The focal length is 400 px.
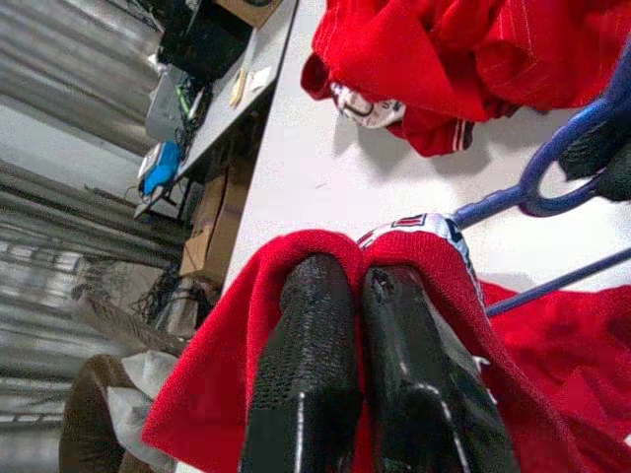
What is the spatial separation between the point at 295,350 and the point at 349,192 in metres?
0.461

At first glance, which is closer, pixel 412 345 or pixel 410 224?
pixel 412 345

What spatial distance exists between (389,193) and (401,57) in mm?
166

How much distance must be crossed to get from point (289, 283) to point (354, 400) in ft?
0.098

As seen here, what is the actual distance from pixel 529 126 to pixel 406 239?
300 millimetres

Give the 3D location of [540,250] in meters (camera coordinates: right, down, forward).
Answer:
(0.164, 0.011, 0.289)

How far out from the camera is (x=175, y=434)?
0.370 ft

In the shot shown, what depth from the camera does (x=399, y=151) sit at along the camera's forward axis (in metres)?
0.457

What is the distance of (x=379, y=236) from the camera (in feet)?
0.316

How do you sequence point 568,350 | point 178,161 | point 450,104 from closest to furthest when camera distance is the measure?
point 568,350 < point 450,104 < point 178,161

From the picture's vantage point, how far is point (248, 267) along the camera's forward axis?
100 millimetres

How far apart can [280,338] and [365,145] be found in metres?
0.476

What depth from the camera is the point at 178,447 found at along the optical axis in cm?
11.5

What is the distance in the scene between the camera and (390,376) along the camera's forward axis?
6.0cm

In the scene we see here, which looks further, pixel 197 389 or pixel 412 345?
pixel 197 389

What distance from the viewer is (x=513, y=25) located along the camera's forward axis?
24.5 cm

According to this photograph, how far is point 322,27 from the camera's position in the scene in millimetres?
387

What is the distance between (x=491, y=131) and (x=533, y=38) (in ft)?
0.396

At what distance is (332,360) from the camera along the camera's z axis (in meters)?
0.061

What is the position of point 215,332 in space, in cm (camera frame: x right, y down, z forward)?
(-2.7, 2.6, 10.5)

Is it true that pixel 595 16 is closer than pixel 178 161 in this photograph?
Yes

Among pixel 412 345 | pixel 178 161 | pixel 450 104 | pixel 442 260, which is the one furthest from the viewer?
pixel 178 161

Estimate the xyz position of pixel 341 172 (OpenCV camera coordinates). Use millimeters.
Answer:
(33, -86, 547)
